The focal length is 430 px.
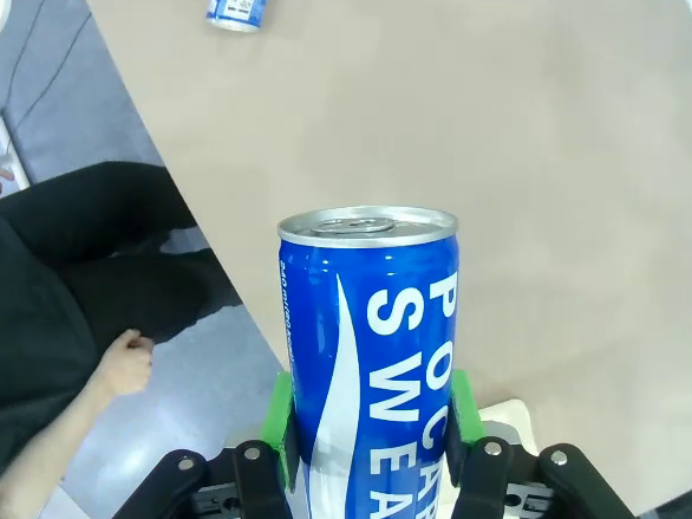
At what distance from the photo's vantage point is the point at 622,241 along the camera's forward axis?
38.4 centimetres

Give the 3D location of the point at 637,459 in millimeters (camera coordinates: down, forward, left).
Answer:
(284, 469, -424)

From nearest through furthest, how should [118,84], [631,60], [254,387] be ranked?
[631,60]
[118,84]
[254,387]

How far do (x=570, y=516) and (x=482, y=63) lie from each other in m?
0.373

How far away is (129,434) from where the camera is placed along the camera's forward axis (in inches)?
72.55

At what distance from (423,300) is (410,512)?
2.78 inches

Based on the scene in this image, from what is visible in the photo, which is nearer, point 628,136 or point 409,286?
point 409,286

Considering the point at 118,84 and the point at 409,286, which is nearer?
the point at 409,286

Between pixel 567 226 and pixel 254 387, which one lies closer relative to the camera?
pixel 567 226

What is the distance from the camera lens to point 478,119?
1.219 ft

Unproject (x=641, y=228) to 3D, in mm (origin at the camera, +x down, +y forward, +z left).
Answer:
(-35, 376, -311)

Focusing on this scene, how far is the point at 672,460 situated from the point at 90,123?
6.191ft

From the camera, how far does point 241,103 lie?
0.399 meters

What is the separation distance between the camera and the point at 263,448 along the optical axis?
0.100m

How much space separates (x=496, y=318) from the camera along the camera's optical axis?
434 mm

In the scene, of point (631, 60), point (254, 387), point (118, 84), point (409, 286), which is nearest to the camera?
point (409, 286)

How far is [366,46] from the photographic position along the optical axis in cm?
36.4

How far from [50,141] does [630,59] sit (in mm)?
1841

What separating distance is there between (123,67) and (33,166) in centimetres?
150.0

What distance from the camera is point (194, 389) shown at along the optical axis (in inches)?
65.68

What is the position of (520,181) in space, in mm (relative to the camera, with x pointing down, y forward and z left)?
(-75, 384, -167)

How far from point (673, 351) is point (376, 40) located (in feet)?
1.616

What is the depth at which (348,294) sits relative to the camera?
0.332 feet
